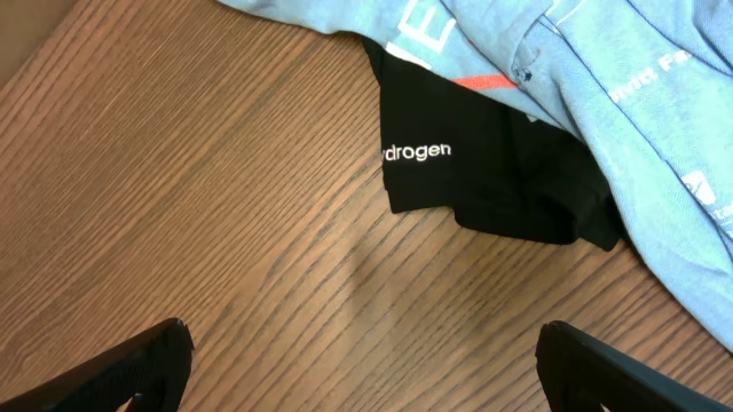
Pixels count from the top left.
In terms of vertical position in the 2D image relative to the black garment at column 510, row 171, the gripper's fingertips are further down.
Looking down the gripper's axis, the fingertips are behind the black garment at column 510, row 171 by 13.0 cm.
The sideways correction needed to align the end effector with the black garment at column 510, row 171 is 8.3 cm right.
